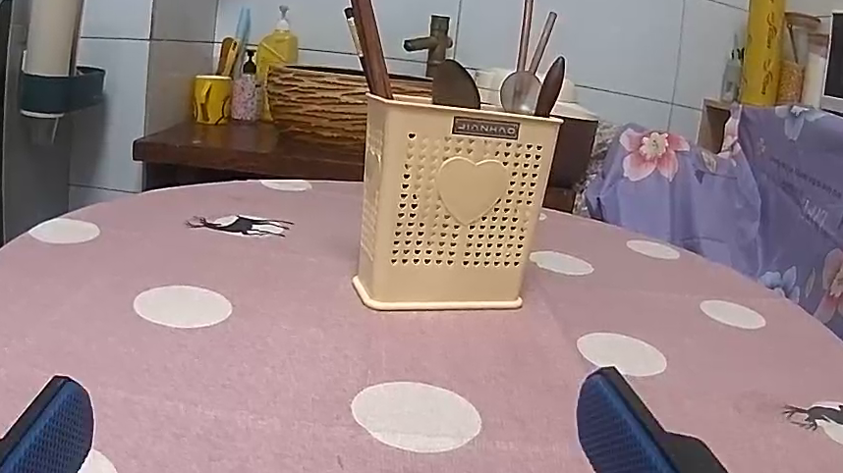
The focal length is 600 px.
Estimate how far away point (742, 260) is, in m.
0.958
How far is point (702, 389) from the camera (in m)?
0.346
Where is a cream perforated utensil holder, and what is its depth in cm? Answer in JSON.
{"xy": [453, 210], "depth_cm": 43.3}
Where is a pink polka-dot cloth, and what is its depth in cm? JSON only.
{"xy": [297, 412], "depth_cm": 30.4}
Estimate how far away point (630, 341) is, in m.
0.415
